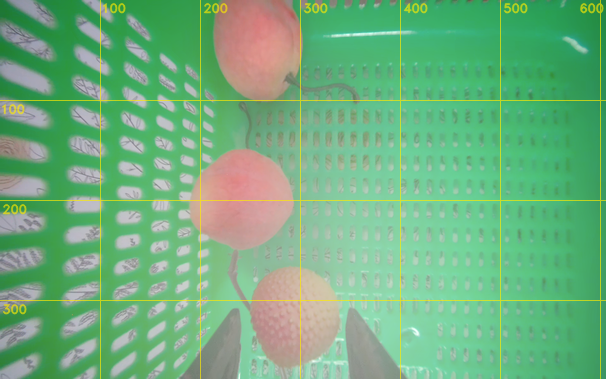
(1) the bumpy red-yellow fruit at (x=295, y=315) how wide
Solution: 37 mm.
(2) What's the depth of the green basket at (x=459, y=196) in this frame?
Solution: 111 mm.
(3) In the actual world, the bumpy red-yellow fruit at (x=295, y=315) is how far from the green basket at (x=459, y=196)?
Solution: 100 mm.
